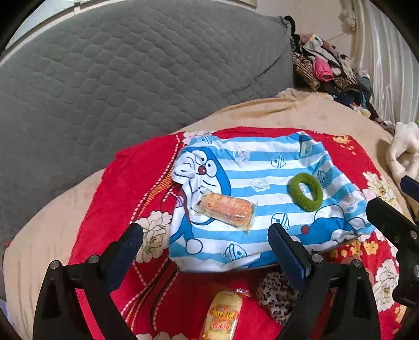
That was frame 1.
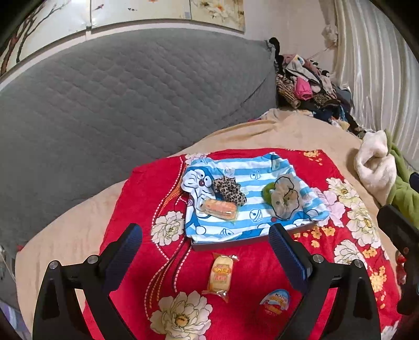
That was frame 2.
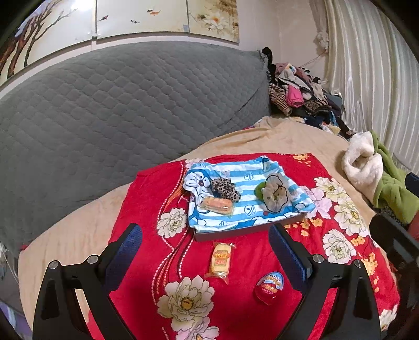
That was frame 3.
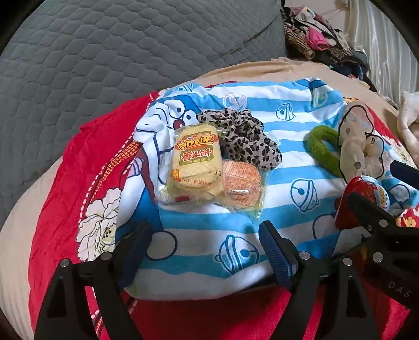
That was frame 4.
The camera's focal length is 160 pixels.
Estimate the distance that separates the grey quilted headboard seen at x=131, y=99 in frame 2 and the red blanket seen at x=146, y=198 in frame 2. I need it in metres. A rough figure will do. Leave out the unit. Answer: 0.38
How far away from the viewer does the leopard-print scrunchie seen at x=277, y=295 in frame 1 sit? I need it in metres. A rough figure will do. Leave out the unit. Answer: 0.13
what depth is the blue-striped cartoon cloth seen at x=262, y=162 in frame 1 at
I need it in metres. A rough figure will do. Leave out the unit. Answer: 0.34
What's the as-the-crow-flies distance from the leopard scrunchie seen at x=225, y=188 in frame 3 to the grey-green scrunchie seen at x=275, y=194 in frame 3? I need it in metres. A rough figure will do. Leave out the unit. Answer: 0.15
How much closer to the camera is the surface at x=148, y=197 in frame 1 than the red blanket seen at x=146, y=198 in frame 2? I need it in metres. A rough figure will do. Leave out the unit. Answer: 0.15
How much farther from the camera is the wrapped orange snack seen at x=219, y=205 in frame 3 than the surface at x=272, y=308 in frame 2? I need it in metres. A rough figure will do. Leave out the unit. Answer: 0.24
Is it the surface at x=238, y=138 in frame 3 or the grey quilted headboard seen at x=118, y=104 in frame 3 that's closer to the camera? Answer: grey quilted headboard seen at x=118, y=104 in frame 3
